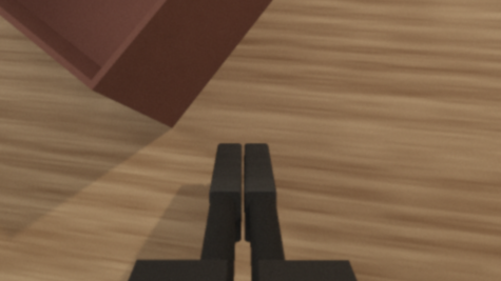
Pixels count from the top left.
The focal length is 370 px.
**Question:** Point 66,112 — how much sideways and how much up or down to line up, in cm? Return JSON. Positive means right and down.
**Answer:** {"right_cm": -8.9, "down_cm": -1.0}

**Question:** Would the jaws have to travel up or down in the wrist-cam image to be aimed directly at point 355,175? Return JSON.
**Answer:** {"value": "down"}

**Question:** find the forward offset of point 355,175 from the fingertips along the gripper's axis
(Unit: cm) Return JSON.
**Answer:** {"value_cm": 1.0}

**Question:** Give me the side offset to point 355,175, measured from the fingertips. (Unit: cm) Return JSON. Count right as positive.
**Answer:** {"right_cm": 5.0}

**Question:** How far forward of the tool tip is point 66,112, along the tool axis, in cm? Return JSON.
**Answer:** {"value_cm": 4.0}

